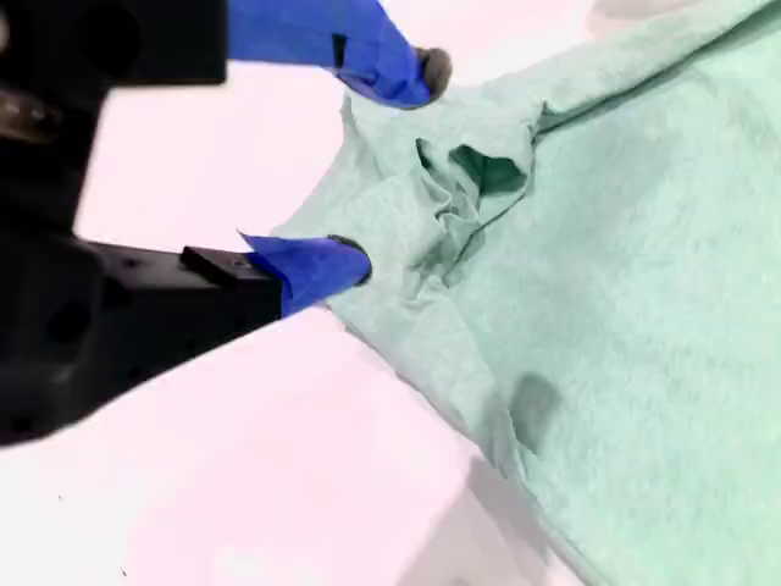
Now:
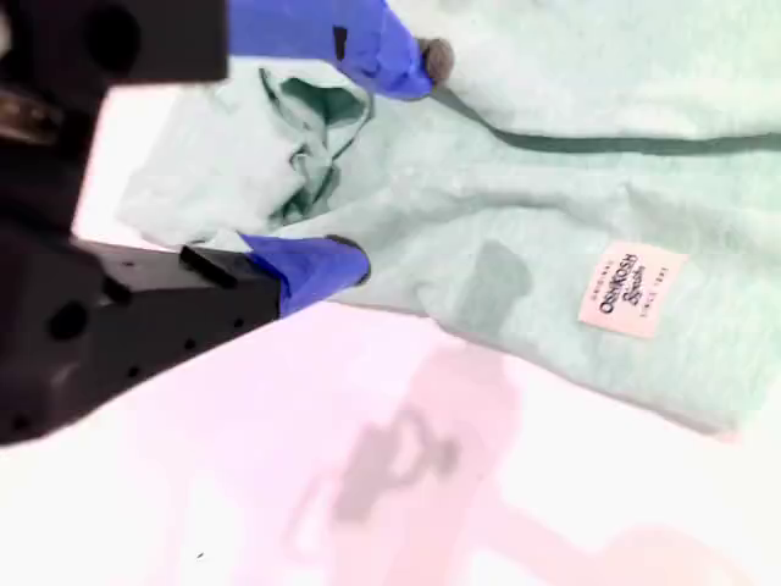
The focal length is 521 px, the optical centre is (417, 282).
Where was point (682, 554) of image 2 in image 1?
out of view
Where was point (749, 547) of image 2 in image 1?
out of view
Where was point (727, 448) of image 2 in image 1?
out of view
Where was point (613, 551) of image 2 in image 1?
out of view
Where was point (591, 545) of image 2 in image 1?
out of view
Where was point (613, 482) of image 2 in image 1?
out of view
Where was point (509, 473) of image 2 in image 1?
out of view
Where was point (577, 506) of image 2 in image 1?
out of view
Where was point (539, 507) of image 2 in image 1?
out of view
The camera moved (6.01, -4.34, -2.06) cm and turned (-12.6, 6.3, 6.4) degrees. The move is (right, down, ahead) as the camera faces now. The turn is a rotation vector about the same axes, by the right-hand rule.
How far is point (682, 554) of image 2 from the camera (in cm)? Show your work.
Same point in image 1: out of view, so can't triangulate
Depth by eye: about 13.4 cm
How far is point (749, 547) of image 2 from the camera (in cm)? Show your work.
Same point in image 1: out of view, so can't triangulate
Depth by eye: about 12.7 cm
